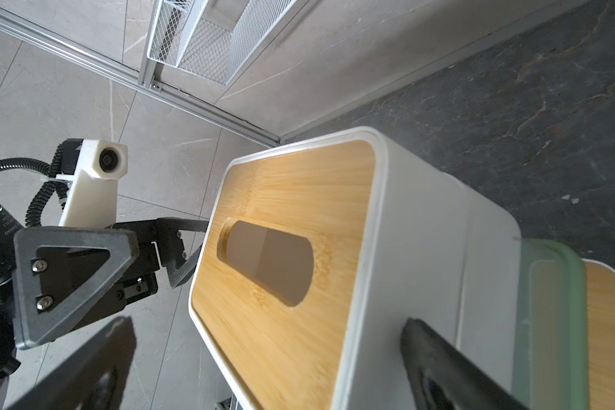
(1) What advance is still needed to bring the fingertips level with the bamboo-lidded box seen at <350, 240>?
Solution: 19 millimeters
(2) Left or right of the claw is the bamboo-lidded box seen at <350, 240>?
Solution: right
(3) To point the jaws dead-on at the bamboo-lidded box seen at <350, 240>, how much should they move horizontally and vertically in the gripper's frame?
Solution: right: 28 millimeters; up: 22 millimeters
